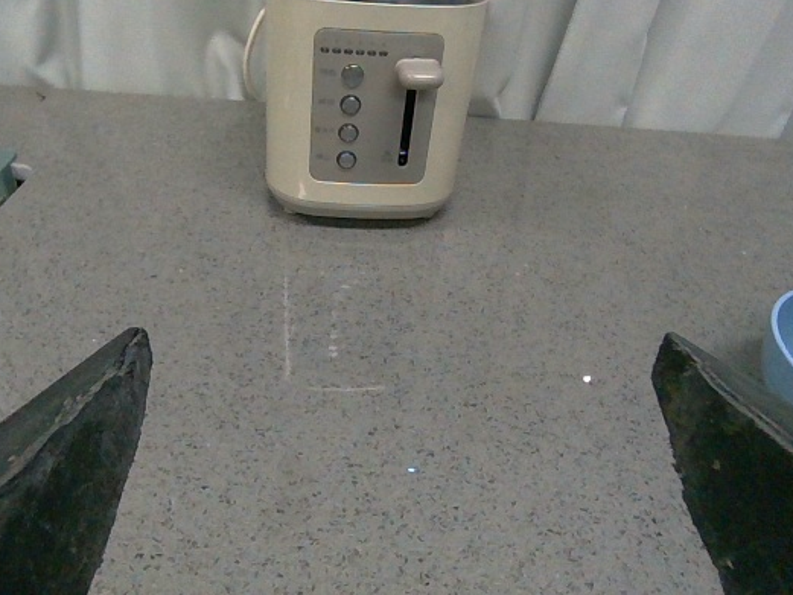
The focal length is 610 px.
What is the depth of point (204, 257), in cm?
44.5
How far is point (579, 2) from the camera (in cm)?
61.1
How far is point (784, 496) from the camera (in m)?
0.072
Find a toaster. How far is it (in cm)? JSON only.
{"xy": [376, 15], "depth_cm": 39.0}
